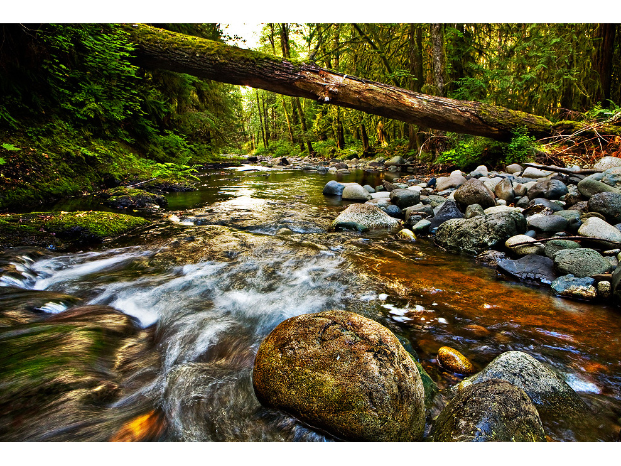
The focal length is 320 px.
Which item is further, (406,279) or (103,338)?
(406,279)

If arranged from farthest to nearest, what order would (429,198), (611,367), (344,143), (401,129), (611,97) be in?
1. (344,143)
2. (401,129)
3. (611,97)
4. (429,198)
5. (611,367)

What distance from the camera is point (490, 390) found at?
155 centimetres

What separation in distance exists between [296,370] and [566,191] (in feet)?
19.2

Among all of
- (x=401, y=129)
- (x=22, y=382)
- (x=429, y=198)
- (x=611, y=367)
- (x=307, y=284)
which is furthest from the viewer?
(x=401, y=129)

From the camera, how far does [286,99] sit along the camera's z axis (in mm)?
28207

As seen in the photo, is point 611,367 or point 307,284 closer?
point 611,367

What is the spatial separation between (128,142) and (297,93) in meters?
4.85

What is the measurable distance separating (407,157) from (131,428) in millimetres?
15204

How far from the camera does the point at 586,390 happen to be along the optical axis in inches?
76.4

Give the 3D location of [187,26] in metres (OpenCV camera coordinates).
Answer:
(-3.98, -6.66, 10.18)

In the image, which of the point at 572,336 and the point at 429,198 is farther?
the point at 429,198

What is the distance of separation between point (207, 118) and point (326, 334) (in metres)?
12.8

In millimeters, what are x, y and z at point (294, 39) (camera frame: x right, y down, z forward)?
(-1100, -13418, 21964)

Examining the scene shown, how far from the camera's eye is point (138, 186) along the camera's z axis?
7.51 meters

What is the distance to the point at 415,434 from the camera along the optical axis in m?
1.61

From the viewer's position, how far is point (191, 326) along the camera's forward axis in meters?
2.65

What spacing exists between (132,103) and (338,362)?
8627mm

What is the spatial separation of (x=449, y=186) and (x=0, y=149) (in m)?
8.65

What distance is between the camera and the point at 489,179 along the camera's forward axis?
685 cm

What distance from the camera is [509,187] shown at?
5832 mm

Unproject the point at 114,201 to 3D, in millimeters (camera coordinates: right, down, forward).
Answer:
(-3734, -603, 5996)

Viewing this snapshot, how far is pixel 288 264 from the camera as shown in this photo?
389 centimetres
